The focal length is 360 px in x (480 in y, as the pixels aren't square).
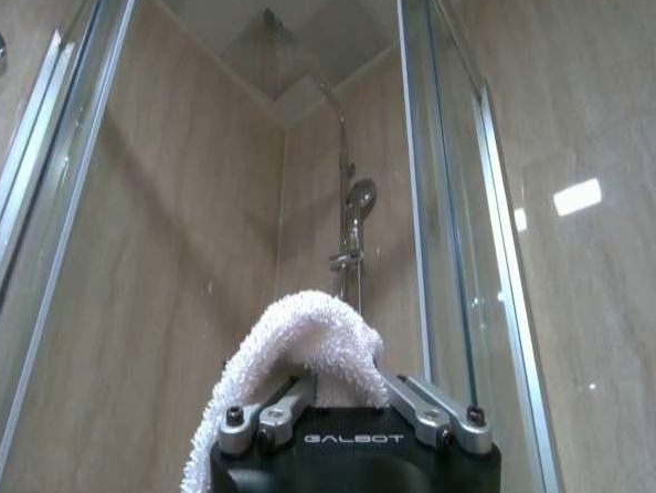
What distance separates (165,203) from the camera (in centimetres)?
115.2

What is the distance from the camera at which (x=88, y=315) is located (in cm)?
90.6

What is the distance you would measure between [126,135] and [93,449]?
66.9 cm

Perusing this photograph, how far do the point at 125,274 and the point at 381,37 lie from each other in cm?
106.8

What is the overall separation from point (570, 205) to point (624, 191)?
0.324ft

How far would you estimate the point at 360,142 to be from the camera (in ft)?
4.46

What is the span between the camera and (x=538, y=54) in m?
1.01

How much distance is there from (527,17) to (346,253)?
0.76 meters

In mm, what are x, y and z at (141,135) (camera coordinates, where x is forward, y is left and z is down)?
(1141, 592, -266)

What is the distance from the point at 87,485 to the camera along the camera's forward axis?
80.7 centimetres

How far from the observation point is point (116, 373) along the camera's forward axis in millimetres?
917

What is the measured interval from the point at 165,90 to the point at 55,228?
850mm

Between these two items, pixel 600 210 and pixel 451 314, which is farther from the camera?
pixel 600 210

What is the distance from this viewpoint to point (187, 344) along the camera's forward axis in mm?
1088

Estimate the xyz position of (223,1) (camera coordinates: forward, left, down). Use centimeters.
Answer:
(127.3, 36.9, -65.0)

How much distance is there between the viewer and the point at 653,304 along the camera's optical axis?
699 millimetres

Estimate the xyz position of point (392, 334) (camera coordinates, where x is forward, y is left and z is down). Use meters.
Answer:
(1.020, -0.184, 0.185)

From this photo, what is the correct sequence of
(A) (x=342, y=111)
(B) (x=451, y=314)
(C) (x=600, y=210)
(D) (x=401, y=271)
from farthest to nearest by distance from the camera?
(A) (x=342, y=111) > (D) (x=401, y=271) > (C) (x=600, y=210) > (B) (x=451, y=314)

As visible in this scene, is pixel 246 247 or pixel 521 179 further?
pixel 246 247

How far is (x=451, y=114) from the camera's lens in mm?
737

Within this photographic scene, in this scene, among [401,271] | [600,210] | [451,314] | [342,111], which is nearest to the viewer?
[451,314]

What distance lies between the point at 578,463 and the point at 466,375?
0.41m

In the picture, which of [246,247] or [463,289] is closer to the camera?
[463,289]
